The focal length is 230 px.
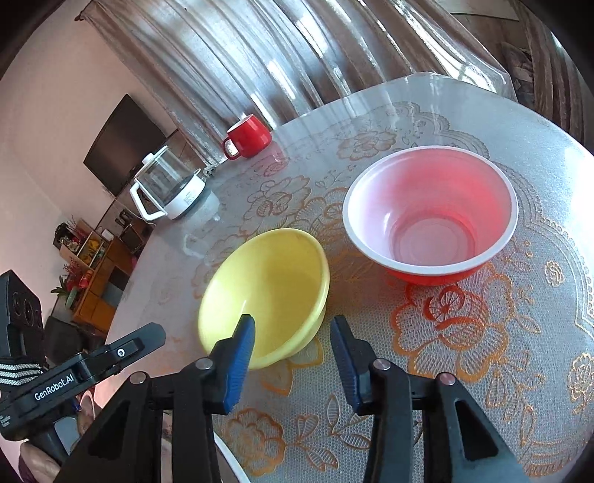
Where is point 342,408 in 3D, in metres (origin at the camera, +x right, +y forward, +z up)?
(0.031, 0.118, -0.093)

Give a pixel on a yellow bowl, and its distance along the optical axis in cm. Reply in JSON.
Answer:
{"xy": [267, 294], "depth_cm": 19.7}

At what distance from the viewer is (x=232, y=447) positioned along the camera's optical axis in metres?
0.129

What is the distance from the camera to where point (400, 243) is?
0.164 m

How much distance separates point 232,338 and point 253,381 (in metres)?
0.090

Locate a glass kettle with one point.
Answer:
(167,193)

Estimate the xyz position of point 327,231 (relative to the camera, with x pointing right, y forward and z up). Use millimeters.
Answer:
(34, 220, 27)

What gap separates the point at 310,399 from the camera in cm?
13.2

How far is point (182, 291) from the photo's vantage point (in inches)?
11.98

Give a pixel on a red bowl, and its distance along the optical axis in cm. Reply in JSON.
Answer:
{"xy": [431, 216], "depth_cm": 15.7}

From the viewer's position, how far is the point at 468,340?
0.329 ft

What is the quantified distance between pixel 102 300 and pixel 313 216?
2.806m

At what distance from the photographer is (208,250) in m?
0.332

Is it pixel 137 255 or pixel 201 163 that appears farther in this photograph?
pixel 137 255

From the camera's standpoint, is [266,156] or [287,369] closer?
[287,369]

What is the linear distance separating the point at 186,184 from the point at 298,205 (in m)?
0.365

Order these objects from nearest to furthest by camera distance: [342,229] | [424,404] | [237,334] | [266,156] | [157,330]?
1. [424,404]
2. [237,334]
3. [157,330]
4. [342,229]
5. [266,156]

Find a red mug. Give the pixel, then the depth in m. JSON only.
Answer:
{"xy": [247, 138], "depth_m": 0.470}

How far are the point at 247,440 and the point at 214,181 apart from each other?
0.561 m

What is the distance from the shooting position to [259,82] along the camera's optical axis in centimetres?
120.8

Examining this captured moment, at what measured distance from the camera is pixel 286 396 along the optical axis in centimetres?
14.1
